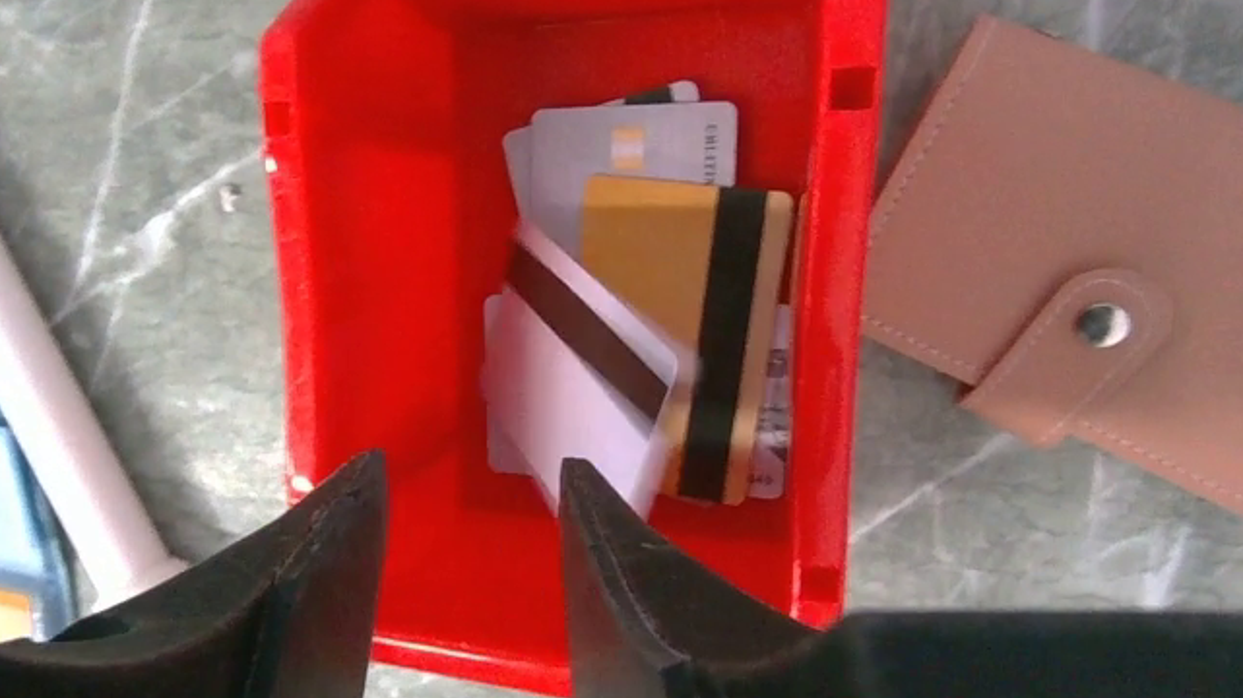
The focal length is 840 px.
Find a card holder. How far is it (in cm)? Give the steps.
Position in the image: (1088, 278)
Edge pixels: (1057, 440), (1187, 87)
Apparent size = sqrt((1187 - 1057)**2 + (440 - 87)**2) = 376 px
Real size ~ 7.8 cm
Distance = focal length * real size / apparent size = 840 * 7.8 / 376 = 17.4 cm
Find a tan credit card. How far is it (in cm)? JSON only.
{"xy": [683, 243], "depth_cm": 22.3}
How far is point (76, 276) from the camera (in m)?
0.30
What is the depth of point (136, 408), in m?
0.31
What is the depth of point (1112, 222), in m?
0.18
